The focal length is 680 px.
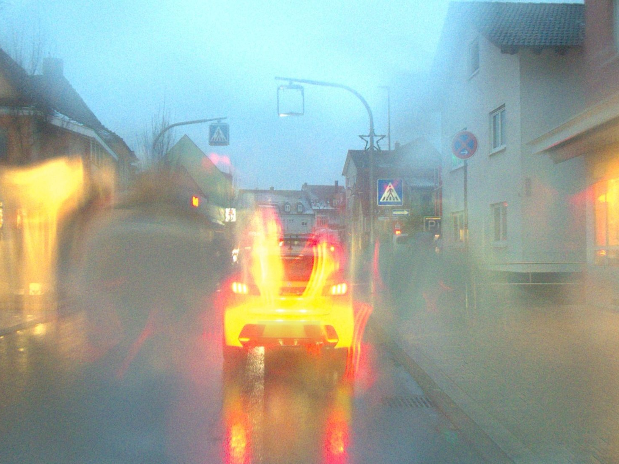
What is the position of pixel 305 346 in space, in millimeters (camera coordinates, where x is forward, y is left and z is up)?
(8083, 45, -1297)

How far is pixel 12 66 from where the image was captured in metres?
16.2

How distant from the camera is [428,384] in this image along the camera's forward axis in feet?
24.2

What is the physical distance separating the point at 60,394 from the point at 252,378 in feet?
7.14

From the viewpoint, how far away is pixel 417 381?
755cm

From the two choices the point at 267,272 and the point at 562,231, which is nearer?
the point at 267,272

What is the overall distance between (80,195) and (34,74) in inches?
612

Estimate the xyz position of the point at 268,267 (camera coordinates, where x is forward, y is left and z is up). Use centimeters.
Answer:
(828, 50, -41)

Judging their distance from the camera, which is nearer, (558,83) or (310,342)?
(310,342)

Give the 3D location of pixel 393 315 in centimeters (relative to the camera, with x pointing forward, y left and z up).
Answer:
(1382, -171, -162)

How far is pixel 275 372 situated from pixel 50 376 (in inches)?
103

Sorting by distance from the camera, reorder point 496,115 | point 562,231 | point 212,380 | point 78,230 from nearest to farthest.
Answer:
point 212,380
point 562,231
point 496,115
point 78,230

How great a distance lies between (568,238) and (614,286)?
567cm

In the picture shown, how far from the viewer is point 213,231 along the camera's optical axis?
63763 millimetres

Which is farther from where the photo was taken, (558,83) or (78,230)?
(78,230)

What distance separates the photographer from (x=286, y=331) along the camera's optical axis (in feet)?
26.6

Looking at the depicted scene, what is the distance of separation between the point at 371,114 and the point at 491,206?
16.3ft

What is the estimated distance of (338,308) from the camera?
8.25m

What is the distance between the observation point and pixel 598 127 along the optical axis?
12.2 meters

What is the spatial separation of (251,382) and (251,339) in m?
0.48

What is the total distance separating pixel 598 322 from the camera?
1128 centimetres

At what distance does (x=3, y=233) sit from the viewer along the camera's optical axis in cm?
3137

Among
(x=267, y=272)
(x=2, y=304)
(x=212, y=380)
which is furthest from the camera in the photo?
(x=2, y=304)
